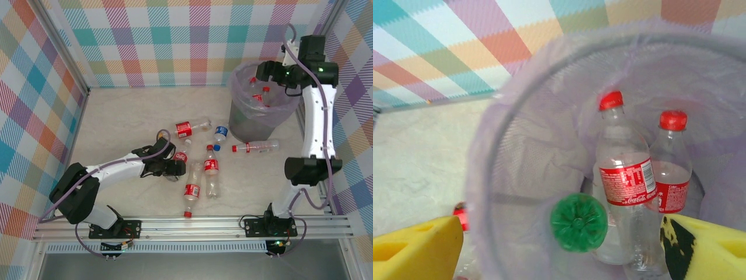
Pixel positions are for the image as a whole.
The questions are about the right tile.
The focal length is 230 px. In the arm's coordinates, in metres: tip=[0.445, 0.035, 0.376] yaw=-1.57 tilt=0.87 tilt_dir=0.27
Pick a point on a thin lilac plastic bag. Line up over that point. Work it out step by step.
Thin lilac plastic bag: pixel (519, 175)
Spot straight below the gripper: (607, 228)
Gap right in the picture: about -0.085 m
Gap up in the picture: about 0.054 m
Picture right, in the arm's axes = (cos(yaw), sin(yaw)) = (cos(-1.57), sin(-1.57)) = (0.001, -1.000)
Picture up, in the arm's axes = (-sin(yaw), cos(yaw)) = (1.000, 0.001)
Move = gap right * picture right + gap up * picture up = -0.085 * (0.001, -1.000) + 0.054 * (1.000, 0.001) = (0.054, 0.085) m
Target = tip + move = (0.445, 0.035) + (0.054, 0.085) = (0.499, 0.120) m
Length of the move = sqrt(0.054^2 + 0.085^2) = 0.101 m
Lined up before moving (within 0.02 m)? 0.101 >= 0.02, so no
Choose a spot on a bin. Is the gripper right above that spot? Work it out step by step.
Bin: pixel (508, 146)
Spot straight below the gripper: (607, 228)
Gap right in the picture: about -0.080 m
Gap up in the picture: about 0.075 m
Picture right, in the arm's axes = (cos(yaw), sin(yaw)) = (cos(-1.57), sin(-1.57)) = (0.001, -1.000)
Picture up, in the arm's axes = (-sin(yaw), cos(yaw)) = (1.000, 0.001)
Move = gap right * picture right + gap up * picture up = -0.080 * (0.001, -1.000) + 0.075 * (1.000, 0.001) = (0.075, 0.080) m
Target = tip + move = (0.445, 0.035) + (0.075, 0.080) = (0.520, 0.115) m
Length of the move = sqrt(0.075^2 + 0.080^2) = 0.110 m
Lined up (within 0.02 m)? 0.110 >= 0.02, so no
